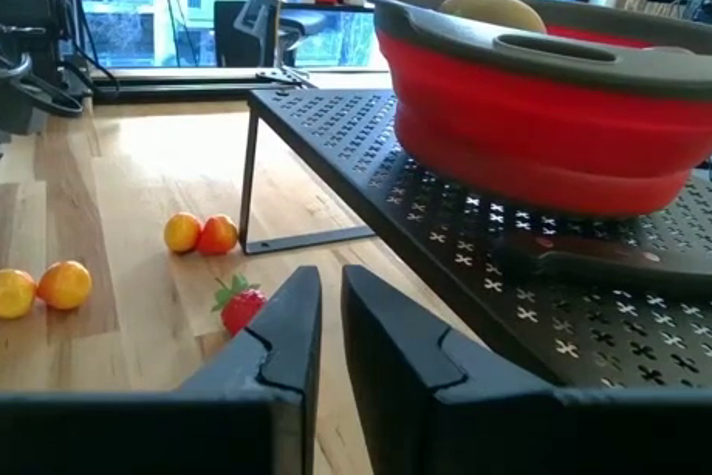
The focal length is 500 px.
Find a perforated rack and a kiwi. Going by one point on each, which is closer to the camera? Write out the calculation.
Perforated rack: pixel (598, 336), depth ≈ 15.5 cm
Kiwi: pixel (477, 5), depth ≈ 26.6 cm
Comparison: 15.5 < 26.6
Closer to the camera: perforated rack
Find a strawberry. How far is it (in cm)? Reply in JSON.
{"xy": [240, 299], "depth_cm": 32.2}
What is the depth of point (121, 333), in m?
0.321
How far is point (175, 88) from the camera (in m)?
0.748
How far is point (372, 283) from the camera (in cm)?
9.4
